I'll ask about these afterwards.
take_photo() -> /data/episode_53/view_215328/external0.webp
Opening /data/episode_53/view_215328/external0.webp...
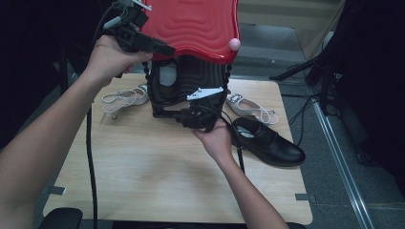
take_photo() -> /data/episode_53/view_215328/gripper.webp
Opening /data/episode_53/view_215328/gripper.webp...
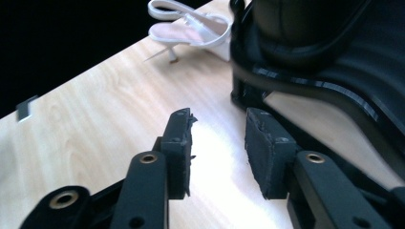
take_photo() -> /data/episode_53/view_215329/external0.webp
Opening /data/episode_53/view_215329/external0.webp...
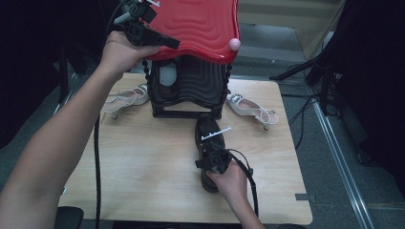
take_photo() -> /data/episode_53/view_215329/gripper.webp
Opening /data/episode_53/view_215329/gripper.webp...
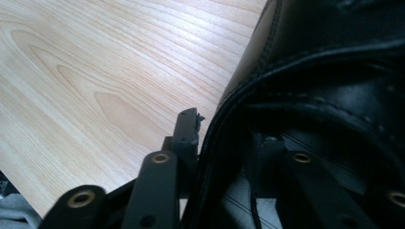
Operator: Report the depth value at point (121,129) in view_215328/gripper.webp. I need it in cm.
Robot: 32.4 centimetres
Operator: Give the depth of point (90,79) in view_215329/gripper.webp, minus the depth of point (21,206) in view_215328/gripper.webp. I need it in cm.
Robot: -8.1 centimetres
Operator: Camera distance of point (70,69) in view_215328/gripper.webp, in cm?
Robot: 47.4 centimetres
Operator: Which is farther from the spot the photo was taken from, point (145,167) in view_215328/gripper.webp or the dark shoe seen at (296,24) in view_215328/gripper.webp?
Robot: the dark shoe seen at (296,24) in view_215328/gripper.webp
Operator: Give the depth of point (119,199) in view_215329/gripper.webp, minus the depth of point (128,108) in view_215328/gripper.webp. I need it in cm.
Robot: -28.1 centimetres
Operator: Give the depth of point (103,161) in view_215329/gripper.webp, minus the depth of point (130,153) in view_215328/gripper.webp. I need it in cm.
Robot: -11.5 centimetres
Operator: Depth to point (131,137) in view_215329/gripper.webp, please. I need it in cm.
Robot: 17.6 centimetres
